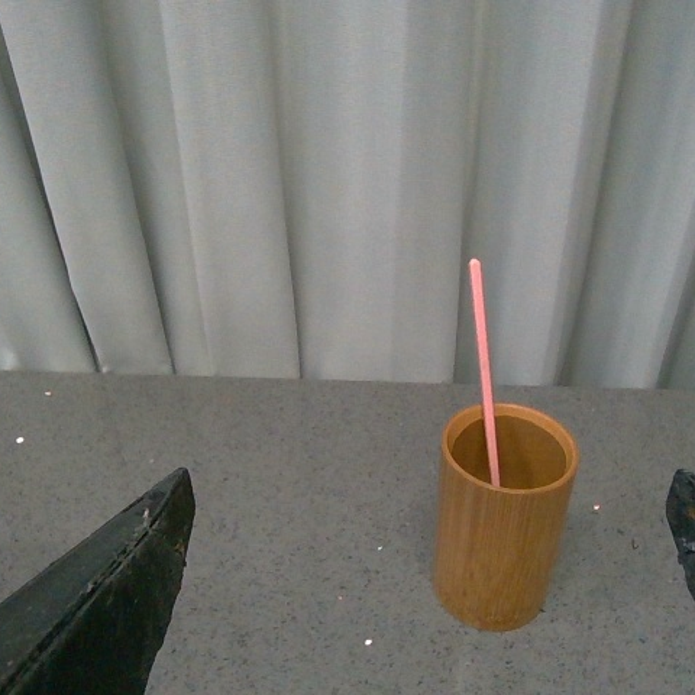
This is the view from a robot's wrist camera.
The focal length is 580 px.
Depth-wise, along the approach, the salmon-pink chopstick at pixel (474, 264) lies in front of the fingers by 271 mm.
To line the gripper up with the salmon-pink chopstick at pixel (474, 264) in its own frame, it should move 55 mm right and 64 mm down.
